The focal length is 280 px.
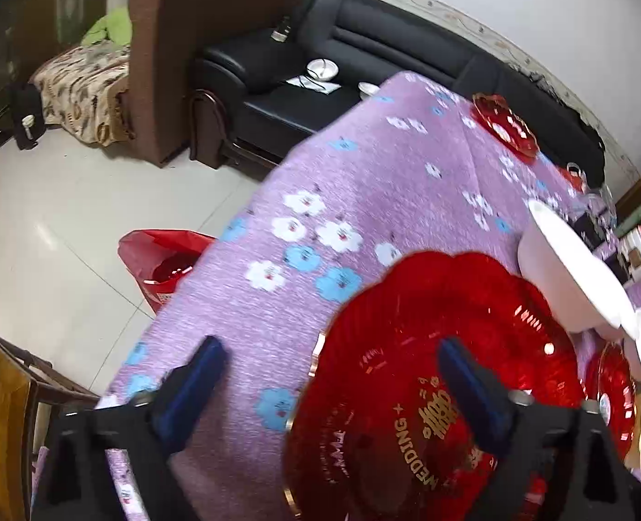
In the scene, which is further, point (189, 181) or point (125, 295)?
point (189, 181)

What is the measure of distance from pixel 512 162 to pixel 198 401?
490 millimetres

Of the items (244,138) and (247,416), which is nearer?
(247,416)

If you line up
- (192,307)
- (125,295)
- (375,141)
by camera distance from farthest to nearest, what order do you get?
(125,295) → (375,141) → (192,307)

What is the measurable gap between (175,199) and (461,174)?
1106mm

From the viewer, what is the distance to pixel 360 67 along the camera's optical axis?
1.037 meters

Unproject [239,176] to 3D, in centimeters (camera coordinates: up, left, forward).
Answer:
(37.9, 36.8, 120.3)

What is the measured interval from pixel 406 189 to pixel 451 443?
7.50 inches

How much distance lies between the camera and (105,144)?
3.233 ft

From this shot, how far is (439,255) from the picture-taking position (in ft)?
0.447

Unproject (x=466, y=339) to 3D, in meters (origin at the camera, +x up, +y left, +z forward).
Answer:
(-0.052, -0.096, 0.163)

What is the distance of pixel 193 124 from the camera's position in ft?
3.416

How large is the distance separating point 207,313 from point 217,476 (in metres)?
0.080

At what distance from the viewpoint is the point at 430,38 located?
2.954 feet

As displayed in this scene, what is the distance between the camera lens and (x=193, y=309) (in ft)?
0.428

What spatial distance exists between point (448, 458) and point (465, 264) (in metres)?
0.114

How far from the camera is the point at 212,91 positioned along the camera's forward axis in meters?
0.894

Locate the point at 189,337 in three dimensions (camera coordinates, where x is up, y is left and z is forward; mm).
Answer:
(-37, 63, 122)

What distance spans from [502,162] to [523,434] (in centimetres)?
42.0

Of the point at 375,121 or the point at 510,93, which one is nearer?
the point at 375,121

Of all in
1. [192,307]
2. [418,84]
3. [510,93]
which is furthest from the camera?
[510,93]

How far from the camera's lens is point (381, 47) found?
3.235ft

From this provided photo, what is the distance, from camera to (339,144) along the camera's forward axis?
22.9cm
